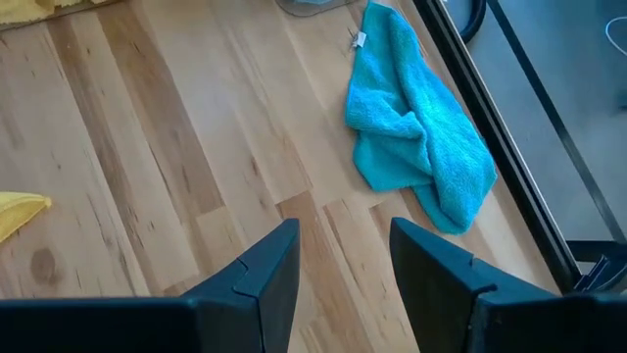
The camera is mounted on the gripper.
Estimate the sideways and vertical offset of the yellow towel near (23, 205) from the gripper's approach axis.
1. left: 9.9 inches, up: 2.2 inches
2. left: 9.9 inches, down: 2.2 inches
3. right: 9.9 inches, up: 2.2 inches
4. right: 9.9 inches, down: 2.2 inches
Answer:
2
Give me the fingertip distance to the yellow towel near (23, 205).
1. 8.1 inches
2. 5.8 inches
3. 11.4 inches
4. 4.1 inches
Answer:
3
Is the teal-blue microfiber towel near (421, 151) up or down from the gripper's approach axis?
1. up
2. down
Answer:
2
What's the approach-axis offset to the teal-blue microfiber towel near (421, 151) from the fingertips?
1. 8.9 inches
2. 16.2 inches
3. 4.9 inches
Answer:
1
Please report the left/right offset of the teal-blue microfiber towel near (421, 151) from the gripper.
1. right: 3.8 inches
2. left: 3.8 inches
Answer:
1
